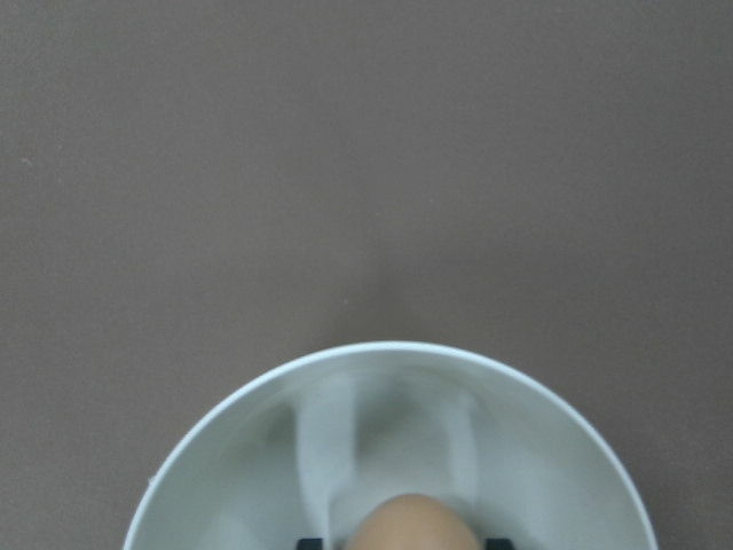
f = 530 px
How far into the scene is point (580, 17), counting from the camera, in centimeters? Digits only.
16.7

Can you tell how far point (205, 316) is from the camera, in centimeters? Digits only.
16.4

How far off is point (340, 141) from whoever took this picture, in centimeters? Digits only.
16.5

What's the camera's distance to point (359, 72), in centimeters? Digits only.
16.6

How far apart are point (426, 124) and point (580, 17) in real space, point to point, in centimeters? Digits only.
5.9

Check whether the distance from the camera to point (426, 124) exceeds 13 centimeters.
yep

